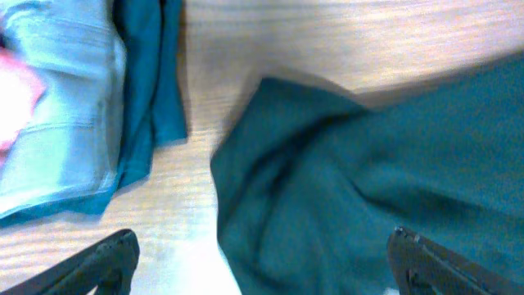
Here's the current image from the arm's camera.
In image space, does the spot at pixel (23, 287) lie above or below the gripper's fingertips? below
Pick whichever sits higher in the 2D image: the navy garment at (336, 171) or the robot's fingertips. the navy garment at (336, 171)
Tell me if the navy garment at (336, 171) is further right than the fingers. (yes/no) yes
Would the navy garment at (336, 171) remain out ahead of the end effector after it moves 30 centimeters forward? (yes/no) no
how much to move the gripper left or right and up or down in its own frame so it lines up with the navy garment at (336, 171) right by 6.4 centimeters and down by 4.9 centimeters
